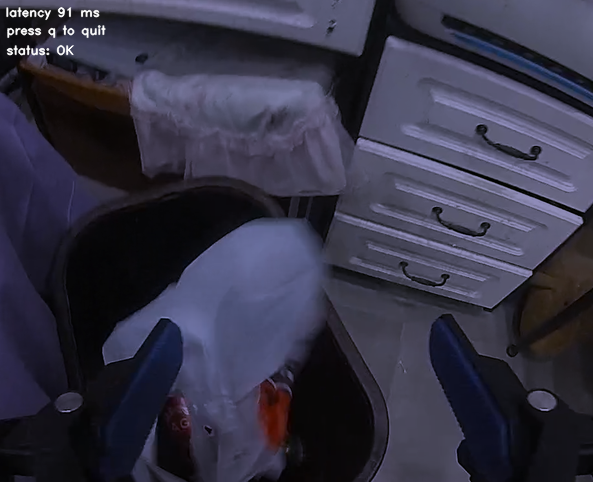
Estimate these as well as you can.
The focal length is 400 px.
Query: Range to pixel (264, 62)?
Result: 59.1 centimeters
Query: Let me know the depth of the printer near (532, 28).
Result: 33.7 centimeters
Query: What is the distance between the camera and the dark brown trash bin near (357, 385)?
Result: 27.3 centimeters
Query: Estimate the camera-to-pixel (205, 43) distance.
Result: 64.7 centimeters
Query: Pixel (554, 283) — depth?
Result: 74.9 centimeters
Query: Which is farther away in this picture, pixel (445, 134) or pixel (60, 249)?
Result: pixel (445, 134)
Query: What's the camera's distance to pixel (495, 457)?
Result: 6.9 centimeters
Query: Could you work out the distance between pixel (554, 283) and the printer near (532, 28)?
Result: 61.6 centimeters
